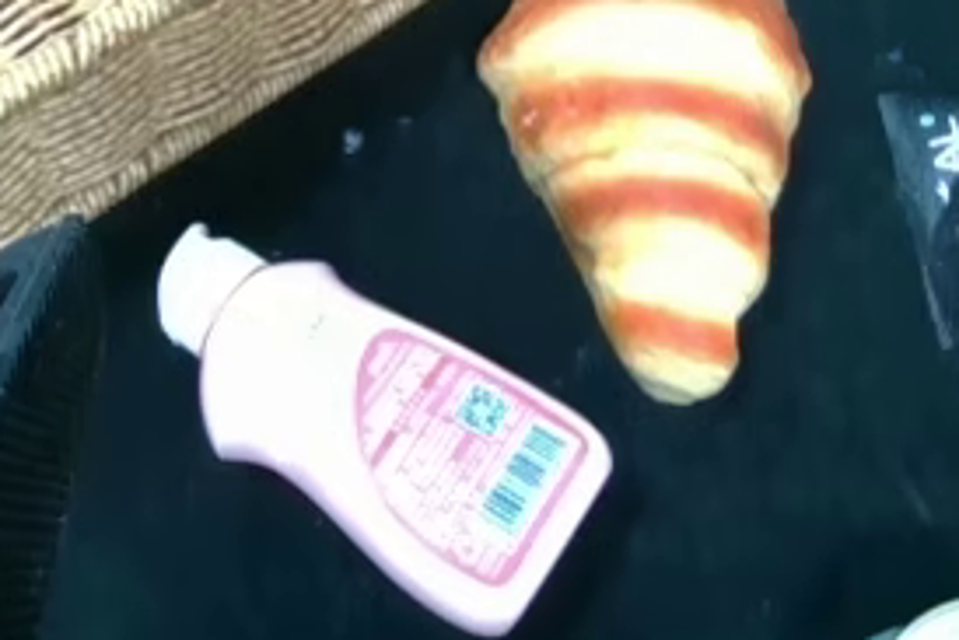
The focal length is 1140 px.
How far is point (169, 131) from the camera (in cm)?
29.0
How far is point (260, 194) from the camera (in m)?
0.303
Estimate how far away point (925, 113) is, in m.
0.320
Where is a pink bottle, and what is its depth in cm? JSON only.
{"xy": [453, 466], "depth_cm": 24.7}
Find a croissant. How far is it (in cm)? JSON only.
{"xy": [645, 75], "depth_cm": 27.4}
